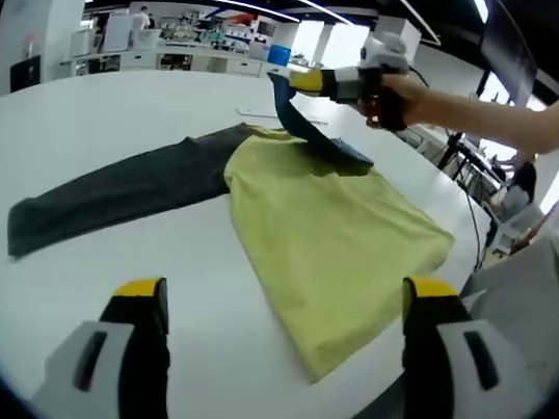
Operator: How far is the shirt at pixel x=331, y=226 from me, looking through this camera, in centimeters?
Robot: 27.3 cm
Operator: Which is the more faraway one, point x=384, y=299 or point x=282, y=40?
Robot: point x=282, y=40
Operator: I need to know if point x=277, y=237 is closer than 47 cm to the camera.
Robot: yep
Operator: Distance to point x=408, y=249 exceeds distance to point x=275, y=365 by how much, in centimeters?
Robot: 14.0 cm
